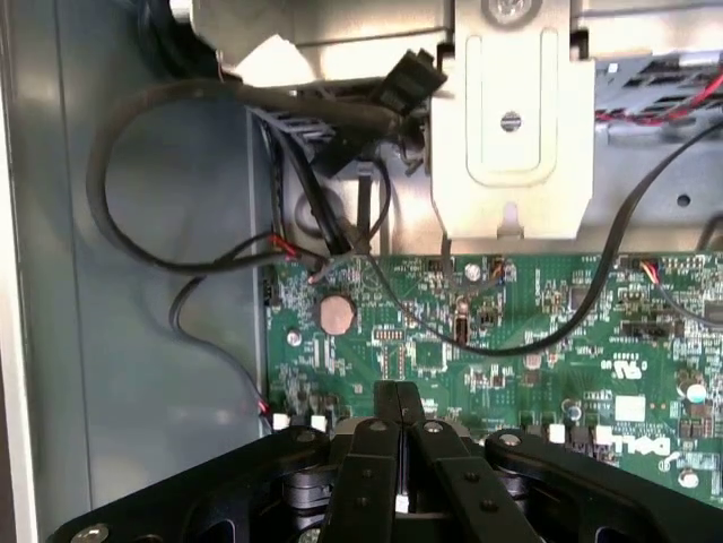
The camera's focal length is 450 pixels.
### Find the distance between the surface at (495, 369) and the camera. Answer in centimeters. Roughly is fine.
23 centimeters

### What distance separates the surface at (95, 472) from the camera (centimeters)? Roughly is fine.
13 centimeters

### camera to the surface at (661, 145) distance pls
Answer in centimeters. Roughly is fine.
21 centimeters

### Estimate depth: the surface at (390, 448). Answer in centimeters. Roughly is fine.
10 centimeters

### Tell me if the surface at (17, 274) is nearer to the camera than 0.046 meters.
no

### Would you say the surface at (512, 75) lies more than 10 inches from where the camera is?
no

